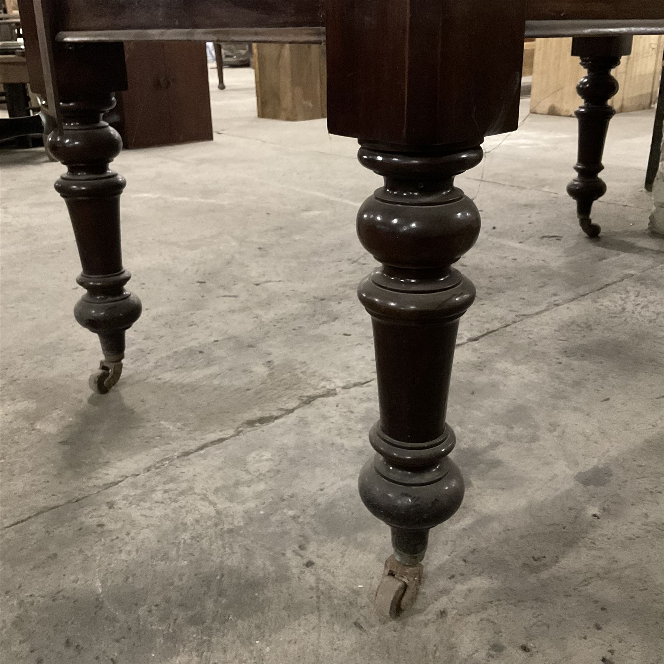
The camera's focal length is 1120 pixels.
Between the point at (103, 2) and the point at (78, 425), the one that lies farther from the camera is the point at (78, 425).
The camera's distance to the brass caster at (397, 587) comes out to 126 cm.
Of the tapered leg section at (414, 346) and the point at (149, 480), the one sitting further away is the point at (149, 480).
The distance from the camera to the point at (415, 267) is 110 cm.
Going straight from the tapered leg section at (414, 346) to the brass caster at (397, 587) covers 30 cm.
